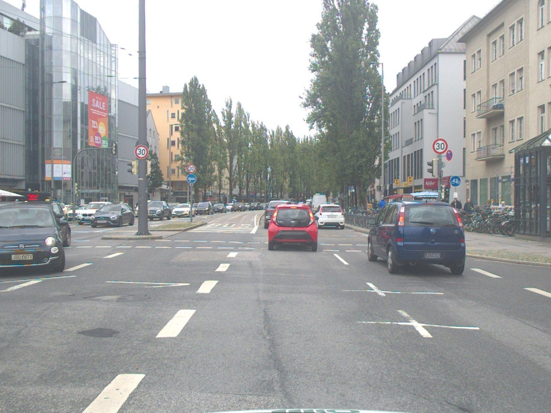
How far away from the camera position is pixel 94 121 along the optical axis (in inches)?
2885

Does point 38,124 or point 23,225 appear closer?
point 23,225

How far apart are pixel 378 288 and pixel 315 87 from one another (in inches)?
2156

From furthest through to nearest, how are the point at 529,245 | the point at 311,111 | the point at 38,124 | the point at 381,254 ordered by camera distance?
the point at 38,124, the point at 311,111, the point at 529,245, the point at 381,254

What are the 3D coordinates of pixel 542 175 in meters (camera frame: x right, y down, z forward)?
(10.13, -1.13, 20.85)

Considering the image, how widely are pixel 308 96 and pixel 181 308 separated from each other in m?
56.2

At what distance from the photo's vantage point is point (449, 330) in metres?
6.77

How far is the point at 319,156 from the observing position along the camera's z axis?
6604 centimetres

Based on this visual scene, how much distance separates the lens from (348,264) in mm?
13970

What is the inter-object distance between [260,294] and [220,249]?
819 centimetres

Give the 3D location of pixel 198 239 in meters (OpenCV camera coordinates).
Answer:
(-3.11, 1.25, 22.44)

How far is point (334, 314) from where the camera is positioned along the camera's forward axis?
7786mm

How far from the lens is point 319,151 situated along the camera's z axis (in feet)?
219

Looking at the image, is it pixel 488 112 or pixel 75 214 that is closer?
pixel 75 214

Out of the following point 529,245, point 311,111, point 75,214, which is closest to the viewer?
point 529,245

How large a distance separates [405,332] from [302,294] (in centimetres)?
295

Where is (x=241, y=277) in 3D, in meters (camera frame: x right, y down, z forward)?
(-0.68, 1.38, 11.34)

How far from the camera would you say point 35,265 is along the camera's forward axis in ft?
39.2

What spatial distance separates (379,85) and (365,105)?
280 cm

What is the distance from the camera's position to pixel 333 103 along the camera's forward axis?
201 feet

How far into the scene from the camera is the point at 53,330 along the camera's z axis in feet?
21.9

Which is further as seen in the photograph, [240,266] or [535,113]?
[535,113]

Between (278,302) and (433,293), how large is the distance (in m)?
2.75
